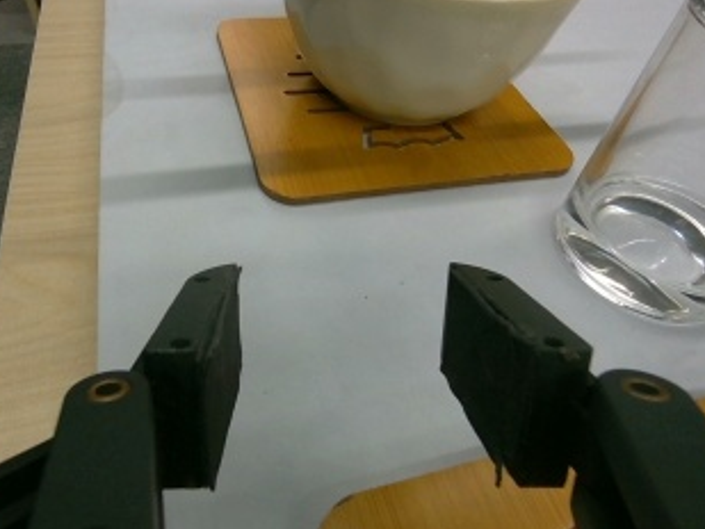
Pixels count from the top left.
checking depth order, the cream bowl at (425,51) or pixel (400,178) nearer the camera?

the cream bowl at (425,51)

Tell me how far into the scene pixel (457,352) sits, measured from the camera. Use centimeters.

9.5 cm

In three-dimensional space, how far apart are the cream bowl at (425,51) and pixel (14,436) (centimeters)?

17.7 cm

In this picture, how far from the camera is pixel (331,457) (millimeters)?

130 mm

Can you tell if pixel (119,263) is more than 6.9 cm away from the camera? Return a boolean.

true

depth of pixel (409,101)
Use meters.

0.191 m

